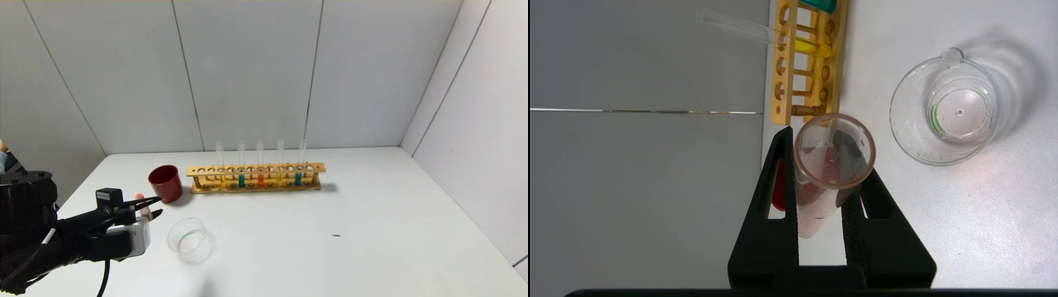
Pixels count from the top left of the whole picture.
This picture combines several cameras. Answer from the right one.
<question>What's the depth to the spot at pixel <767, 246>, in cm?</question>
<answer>7.3 cm from the camera.</answer>
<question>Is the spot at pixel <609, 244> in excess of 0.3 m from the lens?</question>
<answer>yep</answer>
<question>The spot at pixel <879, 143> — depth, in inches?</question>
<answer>Depth: 12.5 in.</answer>
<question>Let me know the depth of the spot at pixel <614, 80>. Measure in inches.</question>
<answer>Looks like 15.9 in.</answer>
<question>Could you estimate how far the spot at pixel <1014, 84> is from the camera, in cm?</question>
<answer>Its depth is about 20.6 cm.</answer>
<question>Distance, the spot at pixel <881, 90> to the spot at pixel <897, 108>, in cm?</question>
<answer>Straight line: 6.1 cm.</answer>
